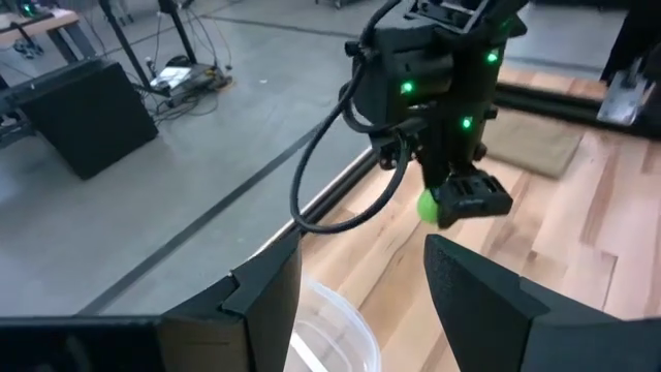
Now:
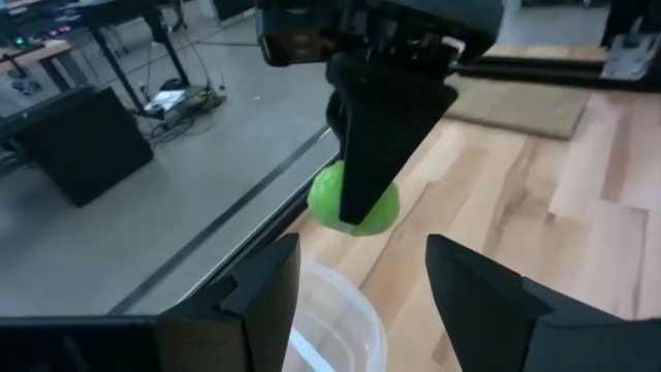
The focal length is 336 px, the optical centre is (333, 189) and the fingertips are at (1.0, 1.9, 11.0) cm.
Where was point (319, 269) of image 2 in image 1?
[321, 288]
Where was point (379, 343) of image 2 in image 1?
[376, 366]
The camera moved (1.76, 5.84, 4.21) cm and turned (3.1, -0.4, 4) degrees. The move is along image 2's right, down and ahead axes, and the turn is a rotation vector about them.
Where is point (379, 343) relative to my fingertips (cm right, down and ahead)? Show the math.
In image 1: (376, 366)
Lens distortion: small
With the camera's turn undone = (376, 366) rotated by (-3.1, 0.4, -4) degrees = (393, 386)
Shift in y = 386 - 343 = 43 px
Pixels from centre = 386 - 189 = 197 px
Depth = (focal length × move down - pixels from centre × move ahead) / shift = (336 × 5.84 - 197 × 4.21) / 43 = (1962.24 - 829.37) / 43 = 1132.87 / 43 = 26.3 cm
Right of the camera = (x - centre x) × depth / focal length = (379 - 333) × 26.3 / 336 = 3.6 cm
Down from the camera = (y - centre y) × depth / focal length = (343 - 189) × 26.3 / 336 = 12.1 cm
From the fingertips = (right, down, depth) - fingertips = (3.6, 12.1, 26.3) - (1.0, 1.9, 11.0) = (2.6, 10.2, 15.3) cm
Is that point where the fingertips would close? no
